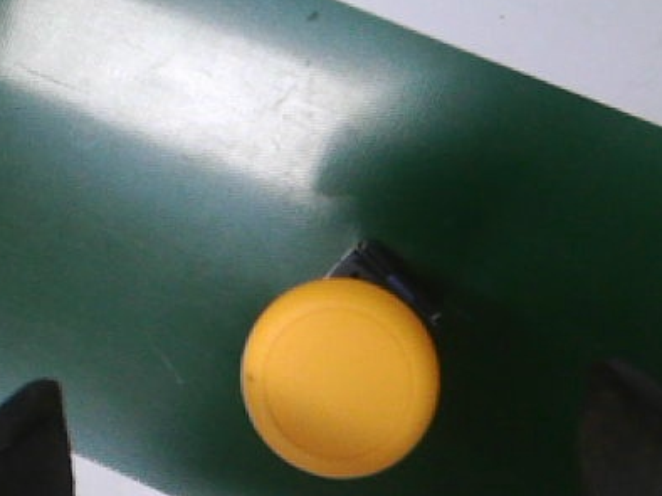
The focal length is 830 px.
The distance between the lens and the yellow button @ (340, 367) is 14cm.
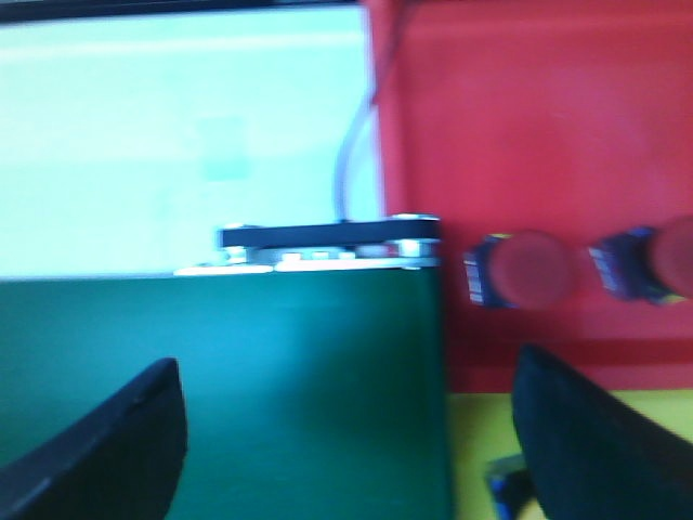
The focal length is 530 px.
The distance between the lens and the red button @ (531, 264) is 25cm.
